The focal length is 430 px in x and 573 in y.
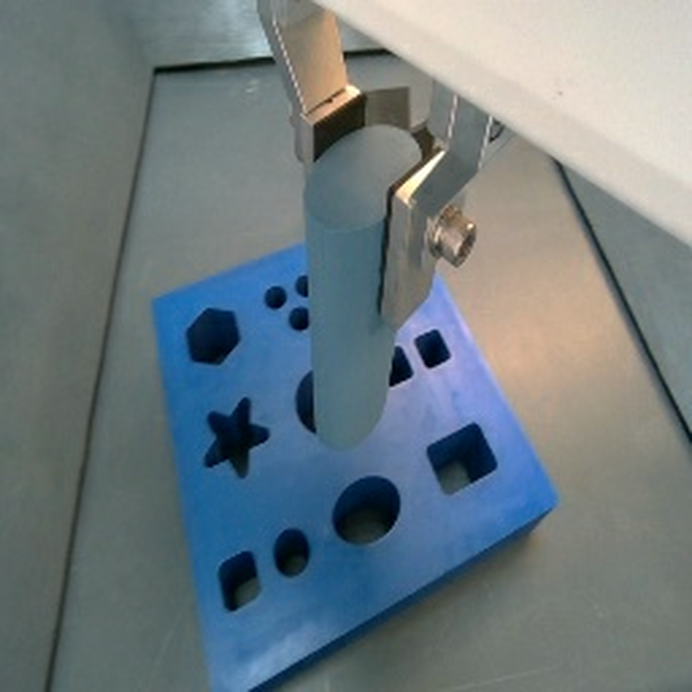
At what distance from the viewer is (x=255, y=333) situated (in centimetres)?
32.9

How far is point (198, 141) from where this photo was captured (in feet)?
1.684

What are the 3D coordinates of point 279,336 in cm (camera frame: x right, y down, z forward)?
(-4.5, -0.7, 32.8)

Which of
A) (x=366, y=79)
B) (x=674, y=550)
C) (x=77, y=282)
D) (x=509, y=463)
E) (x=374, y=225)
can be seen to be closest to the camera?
(x=374, y=225)

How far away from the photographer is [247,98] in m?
0.554

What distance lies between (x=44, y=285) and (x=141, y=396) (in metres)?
0.106

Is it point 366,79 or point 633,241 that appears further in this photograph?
point 366,79

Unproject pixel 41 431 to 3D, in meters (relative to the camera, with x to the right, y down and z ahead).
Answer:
(-0.221, 0.046, 0.313)

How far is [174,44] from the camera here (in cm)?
56.9

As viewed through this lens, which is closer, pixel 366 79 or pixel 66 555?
pixel 66 555

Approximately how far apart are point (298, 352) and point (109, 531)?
0.172 metres

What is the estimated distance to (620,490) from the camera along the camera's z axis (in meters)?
0.328

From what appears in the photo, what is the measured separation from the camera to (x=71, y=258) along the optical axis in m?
0.380

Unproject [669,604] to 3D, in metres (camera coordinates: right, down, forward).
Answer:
(0.231, 0.134, 0.294)

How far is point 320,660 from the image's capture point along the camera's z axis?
0.276 meters

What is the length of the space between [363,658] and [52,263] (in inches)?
13.68

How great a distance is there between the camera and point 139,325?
1.289ft

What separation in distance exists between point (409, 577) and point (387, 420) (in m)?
0.080

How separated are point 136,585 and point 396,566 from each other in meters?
0.183

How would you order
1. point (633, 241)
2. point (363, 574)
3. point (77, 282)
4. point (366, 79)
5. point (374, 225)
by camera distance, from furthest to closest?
1. point (366, 79)
2. point (633, 241)
3. point (77, 282)
4. point (363, 574)
5. point (374, 225)

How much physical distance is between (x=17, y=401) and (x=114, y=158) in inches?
9.63

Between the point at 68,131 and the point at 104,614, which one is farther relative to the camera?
the point at 68,131

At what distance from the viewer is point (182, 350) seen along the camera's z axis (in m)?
0.322
